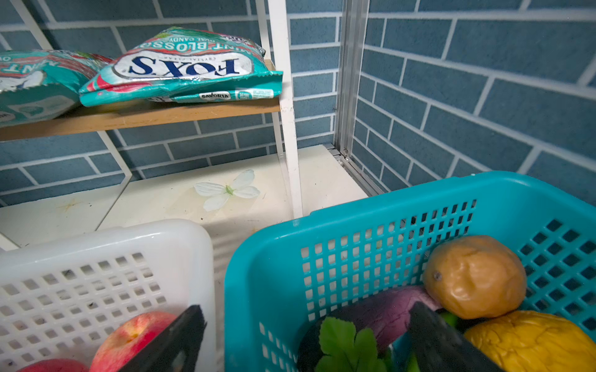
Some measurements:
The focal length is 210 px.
If you stood beside the camera facing the same way as the lens, which side is the apple at (128, 338) on, right or left?
left
The apple at (128, 338) is not as close as the eggplant at (384, 309) to which side edge of the photo, left or right?
right
Does the part of the white basket at (106, 237) fall inside the right half of the frame?
no
